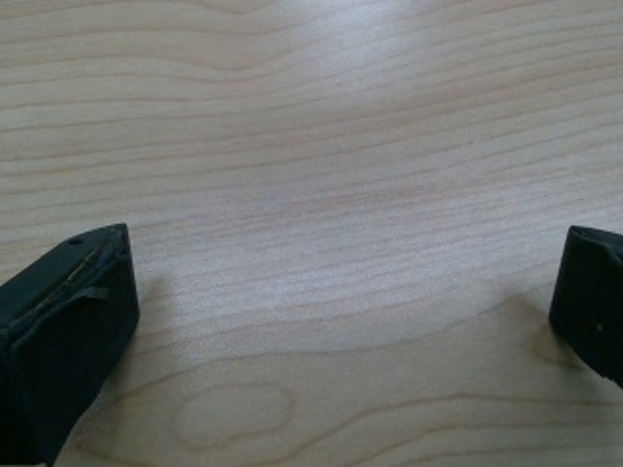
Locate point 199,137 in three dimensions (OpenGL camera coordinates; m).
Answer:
(-0.031, 0.027, -0.117)

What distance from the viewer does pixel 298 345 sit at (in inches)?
3.73

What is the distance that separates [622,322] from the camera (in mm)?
70

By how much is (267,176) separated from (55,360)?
0.07 metres

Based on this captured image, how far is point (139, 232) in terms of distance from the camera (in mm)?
105

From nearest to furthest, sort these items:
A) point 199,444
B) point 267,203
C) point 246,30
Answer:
point 199,444, point 267,203, point 246,30

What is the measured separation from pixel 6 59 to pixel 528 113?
0.16m

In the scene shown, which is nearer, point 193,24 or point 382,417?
point 382,417

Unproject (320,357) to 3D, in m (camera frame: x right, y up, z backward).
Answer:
(0.002, -0.027, -0.094)

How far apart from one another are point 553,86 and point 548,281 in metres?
0.06

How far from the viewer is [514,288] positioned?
10.1 cm

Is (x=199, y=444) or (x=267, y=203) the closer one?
(x=199, y=444)

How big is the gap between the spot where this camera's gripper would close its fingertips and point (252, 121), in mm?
42

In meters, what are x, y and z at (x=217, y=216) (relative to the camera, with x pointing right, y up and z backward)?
(-0.024, 0.004, -0.107)

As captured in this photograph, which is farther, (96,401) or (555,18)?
(555,18)

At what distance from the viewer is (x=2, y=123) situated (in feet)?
0.39

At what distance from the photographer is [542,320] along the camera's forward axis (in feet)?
0.32

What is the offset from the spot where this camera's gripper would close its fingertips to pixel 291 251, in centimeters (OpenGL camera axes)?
(-1.2, -0.2, 0.8)

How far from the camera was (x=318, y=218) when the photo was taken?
107 mm

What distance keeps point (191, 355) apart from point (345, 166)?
2.40 inches

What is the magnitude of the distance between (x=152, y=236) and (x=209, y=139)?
0.03m

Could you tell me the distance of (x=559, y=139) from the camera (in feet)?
0.39

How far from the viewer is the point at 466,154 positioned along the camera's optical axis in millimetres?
116

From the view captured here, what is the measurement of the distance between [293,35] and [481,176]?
0.237 feet

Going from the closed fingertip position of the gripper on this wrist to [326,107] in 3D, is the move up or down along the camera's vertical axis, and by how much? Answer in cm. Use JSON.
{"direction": "up", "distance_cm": 3.8}

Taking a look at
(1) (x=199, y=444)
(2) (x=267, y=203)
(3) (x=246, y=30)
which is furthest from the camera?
(3) (x=246, y=30)

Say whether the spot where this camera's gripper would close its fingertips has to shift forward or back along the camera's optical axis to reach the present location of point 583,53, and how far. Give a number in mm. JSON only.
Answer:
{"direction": "forward", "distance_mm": 20}
